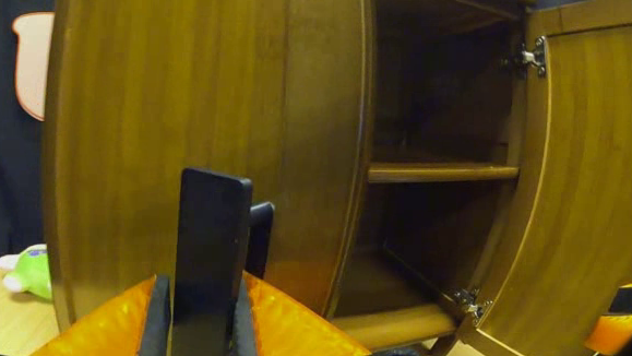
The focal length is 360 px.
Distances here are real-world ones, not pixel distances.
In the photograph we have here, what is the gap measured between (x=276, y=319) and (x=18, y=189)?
97.9 cm

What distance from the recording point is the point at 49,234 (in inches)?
10.73

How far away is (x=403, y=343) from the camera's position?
444 millimetres

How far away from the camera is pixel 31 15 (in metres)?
0.547

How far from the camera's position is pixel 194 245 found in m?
0.120

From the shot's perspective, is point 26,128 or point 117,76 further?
point 26,128

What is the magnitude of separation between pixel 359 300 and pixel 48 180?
51.8 centimetres

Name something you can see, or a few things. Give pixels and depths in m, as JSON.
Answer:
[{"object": "green toy", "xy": [28, 273], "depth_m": 0.430}]

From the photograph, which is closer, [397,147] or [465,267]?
[465,267]

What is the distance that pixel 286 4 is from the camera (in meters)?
0.147

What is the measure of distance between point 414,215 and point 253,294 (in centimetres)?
63.7

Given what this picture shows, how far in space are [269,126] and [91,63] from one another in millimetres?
184

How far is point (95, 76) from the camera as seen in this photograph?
223 mm

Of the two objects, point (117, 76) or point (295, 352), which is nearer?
point (295, 352)

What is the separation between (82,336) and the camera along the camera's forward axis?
0.077 meters

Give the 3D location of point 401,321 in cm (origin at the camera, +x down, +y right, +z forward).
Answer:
(25.3, 15.1, 50.0)

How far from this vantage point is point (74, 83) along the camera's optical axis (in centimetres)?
23.7

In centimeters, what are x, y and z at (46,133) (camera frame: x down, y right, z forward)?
(-3.9, -24.8, 25.1)
